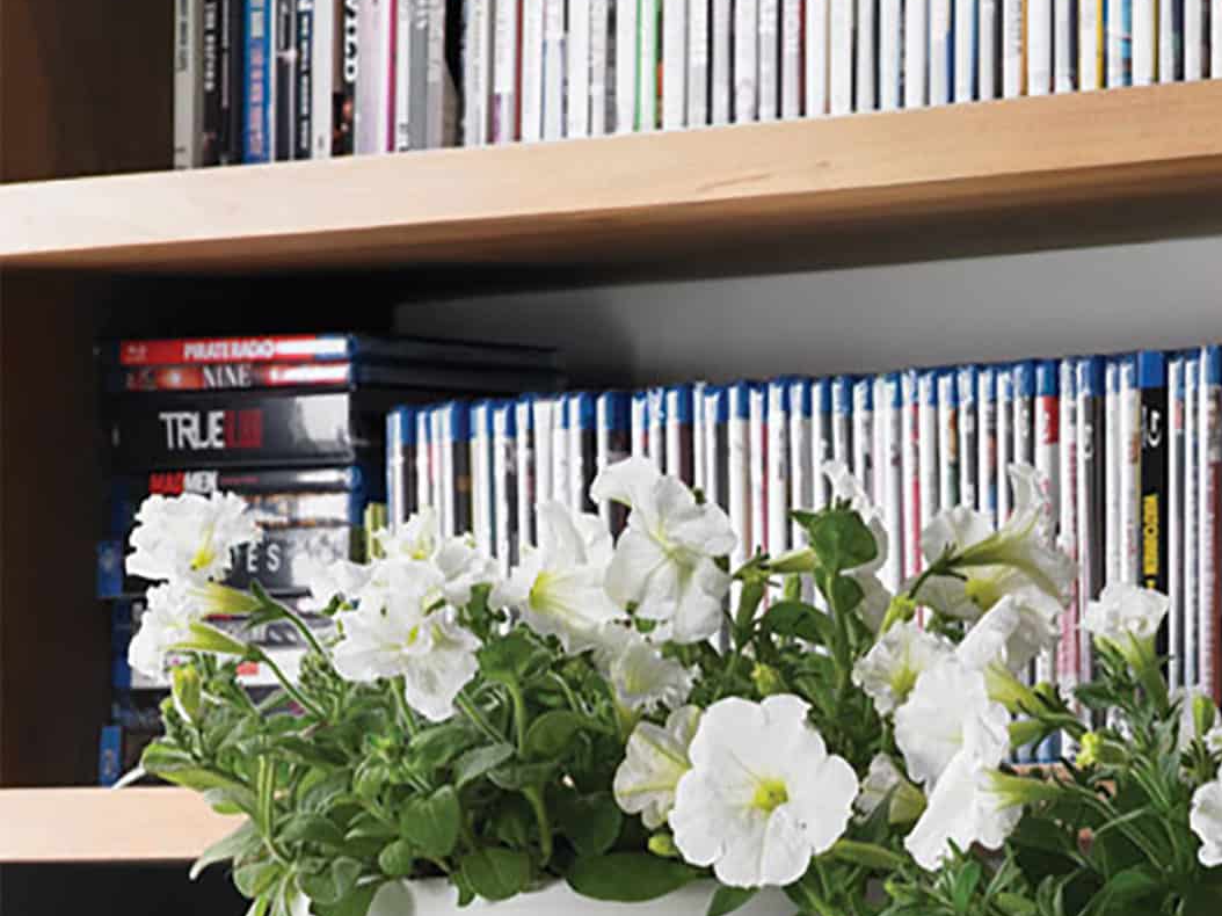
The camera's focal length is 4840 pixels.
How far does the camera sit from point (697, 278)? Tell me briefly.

Close to 2.26m.

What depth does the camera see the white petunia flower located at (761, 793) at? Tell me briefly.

Depth: 1.72m.

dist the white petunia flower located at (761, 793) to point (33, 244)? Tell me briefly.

They're about 0.57m apart.

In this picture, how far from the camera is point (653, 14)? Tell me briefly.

Depth: 2.07m.

